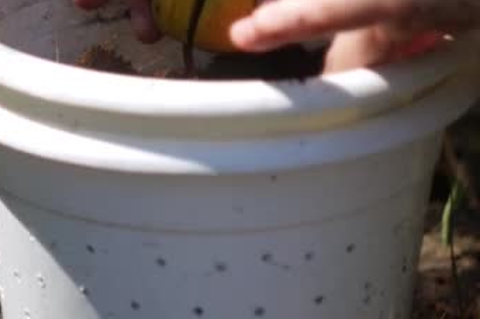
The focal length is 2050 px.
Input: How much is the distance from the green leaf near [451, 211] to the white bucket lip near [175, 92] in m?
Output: Around 0.271 m.
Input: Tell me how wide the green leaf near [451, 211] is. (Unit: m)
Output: Around 0.006 m.
